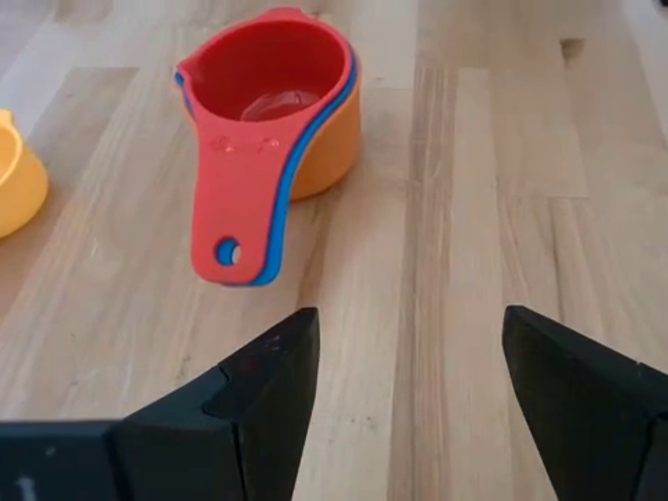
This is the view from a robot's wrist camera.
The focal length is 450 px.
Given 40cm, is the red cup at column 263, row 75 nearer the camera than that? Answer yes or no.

yes

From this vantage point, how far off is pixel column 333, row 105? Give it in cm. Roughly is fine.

20

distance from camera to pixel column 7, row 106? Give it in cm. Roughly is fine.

31

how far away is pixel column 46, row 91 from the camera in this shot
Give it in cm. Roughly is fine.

32

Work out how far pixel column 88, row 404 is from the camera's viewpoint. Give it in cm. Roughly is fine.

20

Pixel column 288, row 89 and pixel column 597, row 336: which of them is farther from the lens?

pixel column 288, row 89

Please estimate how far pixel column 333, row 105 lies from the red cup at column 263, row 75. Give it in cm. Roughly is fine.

7

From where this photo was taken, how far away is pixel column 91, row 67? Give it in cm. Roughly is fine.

32

